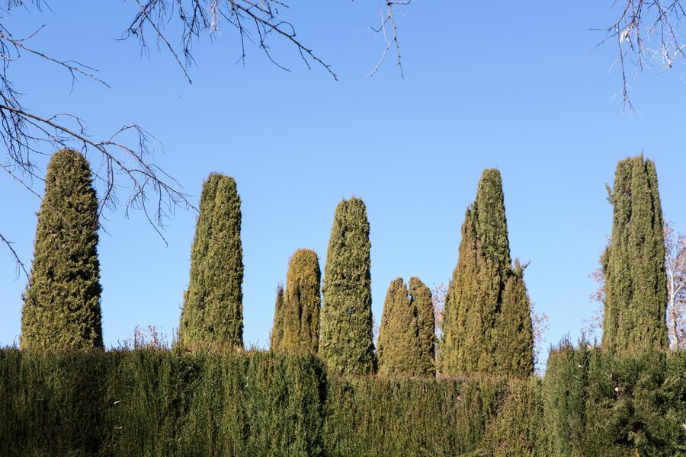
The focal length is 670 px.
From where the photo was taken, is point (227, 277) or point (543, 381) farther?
point (227, 277)

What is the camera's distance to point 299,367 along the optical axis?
9.43m

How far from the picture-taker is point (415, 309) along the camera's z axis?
18469 millimetres

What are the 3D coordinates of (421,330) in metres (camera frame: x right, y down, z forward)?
(2.15, 2.82, 18.38)

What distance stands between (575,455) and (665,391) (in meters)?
1.42

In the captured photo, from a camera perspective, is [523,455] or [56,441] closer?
[56,441]

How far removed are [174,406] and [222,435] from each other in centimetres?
77

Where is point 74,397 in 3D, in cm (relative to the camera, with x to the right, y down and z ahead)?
(-352, 221, 875)

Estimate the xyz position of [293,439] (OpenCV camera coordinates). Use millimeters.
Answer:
(-687, 2956, 9344)

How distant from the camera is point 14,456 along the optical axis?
340 inches

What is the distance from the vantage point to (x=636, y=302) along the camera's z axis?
17.8m

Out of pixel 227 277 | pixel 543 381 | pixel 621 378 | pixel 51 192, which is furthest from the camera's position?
pixel 227 277

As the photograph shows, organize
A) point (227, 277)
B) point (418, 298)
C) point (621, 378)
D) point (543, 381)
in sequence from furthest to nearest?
point (418, 298) → point (227, 277) → point (543, 381) → point (621, 378)

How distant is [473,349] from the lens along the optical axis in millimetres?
16250

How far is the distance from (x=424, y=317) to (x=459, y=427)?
724cm

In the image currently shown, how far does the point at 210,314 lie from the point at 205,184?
3.35m

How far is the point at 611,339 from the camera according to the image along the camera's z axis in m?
18.7

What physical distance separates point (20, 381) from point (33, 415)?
0.47 metres

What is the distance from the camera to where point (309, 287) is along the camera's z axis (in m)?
19.0

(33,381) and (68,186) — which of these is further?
(68,186)

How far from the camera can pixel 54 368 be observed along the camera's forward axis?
8.80 metres

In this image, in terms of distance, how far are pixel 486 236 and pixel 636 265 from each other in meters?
4.54

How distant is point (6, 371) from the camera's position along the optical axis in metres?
8.90
